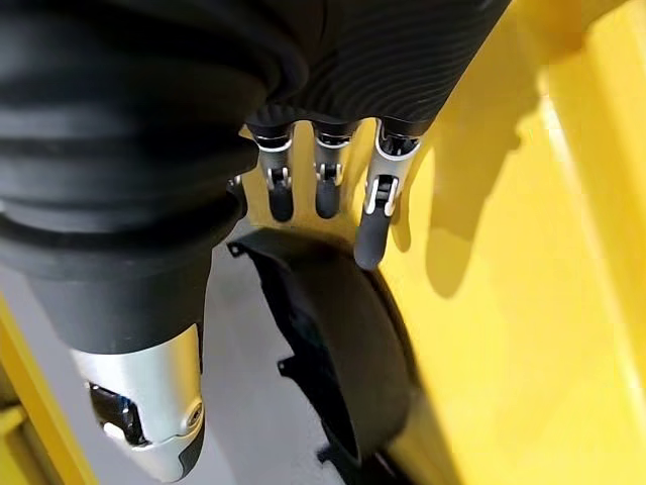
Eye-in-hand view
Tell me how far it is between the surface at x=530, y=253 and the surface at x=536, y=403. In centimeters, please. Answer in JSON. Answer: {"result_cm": 7.5}
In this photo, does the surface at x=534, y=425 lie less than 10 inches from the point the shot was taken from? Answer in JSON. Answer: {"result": true}
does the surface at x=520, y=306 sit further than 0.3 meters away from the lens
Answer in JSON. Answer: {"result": false}
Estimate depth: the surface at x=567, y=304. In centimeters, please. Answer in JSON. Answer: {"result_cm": 11.9}
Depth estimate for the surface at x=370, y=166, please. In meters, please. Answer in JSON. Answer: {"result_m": 0.132}
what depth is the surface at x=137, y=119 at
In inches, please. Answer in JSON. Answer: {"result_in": 1.7}
